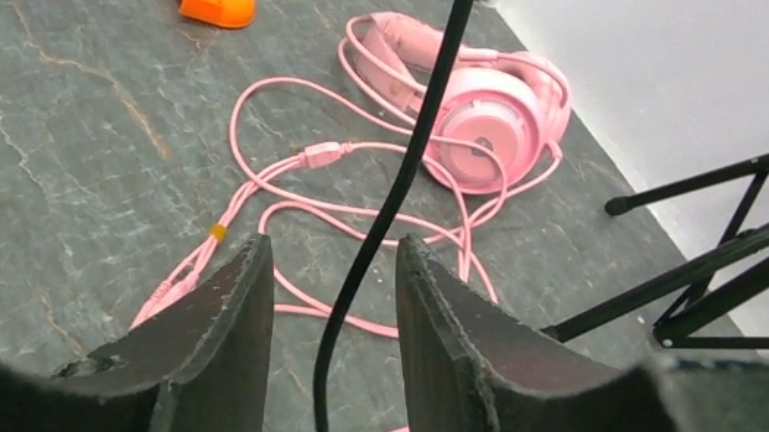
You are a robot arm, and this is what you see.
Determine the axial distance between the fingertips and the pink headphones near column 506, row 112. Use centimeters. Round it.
26 cm
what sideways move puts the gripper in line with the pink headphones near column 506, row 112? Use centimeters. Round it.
Right: 13 cm
